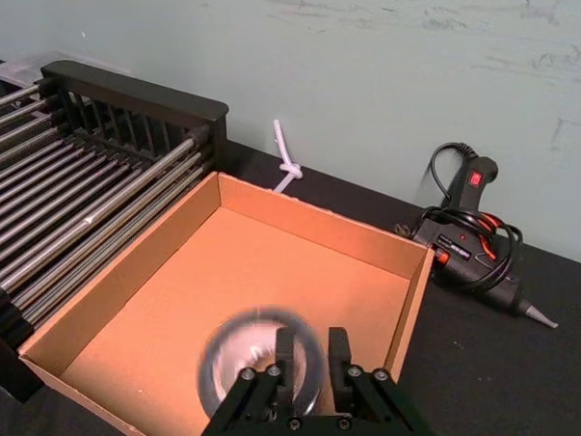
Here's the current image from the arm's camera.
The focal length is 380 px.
Which is closer to the camera if you compare the spot at (x=558, y=114) and the spot at (x=87, y=179)?
spot at (x=558, y=114)
distance from camera to the spot at (x=549, y=246), in centimeters?
35.0
Is the spot at (x=579, y=339) more than 12 centimetres from where the picture was taken? Reply YES or NO.
YES.
Give me the depth of the spot at (x=140, y=310). I need it in centimeters.
28.2
What is the distance between the spot at (x=558, y=114) and the spot at (x=365, y=367), measured point to point, in centimeters?
24.0
Distance of the spot at (x=264, y=132) from the lens, in centimeters?
43.7
Say how far the spot at (x=264, y=132) is from the spot at (x=140, y=310). I need it in centimeters.
24.2
